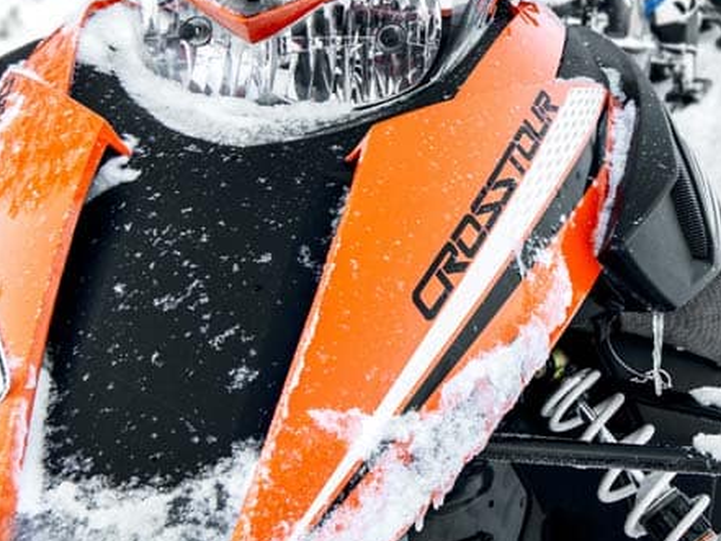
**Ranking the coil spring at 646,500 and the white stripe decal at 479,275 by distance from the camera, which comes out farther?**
The coil spring

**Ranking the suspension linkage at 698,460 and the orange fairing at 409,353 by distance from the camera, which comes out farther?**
The suspension linkage

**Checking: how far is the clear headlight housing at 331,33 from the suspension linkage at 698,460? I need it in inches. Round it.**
19 in

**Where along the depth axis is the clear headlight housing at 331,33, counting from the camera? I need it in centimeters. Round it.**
123 cm

